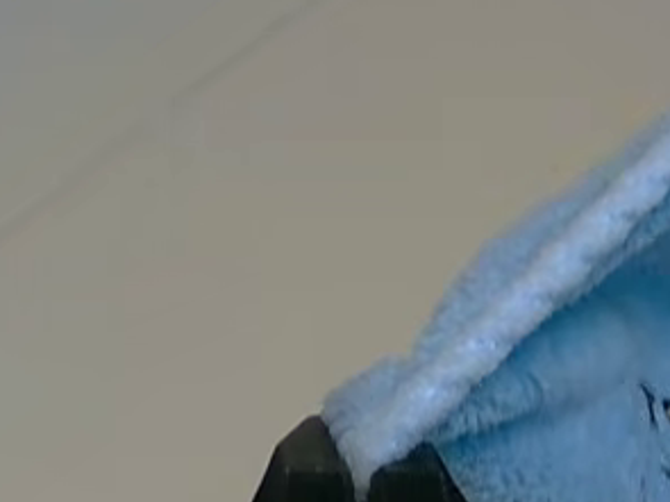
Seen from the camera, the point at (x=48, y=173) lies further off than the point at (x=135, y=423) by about 0.11 m.
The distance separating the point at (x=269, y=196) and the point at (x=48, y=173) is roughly 0.12 m.
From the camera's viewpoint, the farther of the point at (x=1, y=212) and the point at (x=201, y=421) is the point at (x=1, y=212).
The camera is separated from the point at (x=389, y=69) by 0.44 m.
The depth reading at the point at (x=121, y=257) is 0.39 m.
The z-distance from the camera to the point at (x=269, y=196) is 0.40 m.
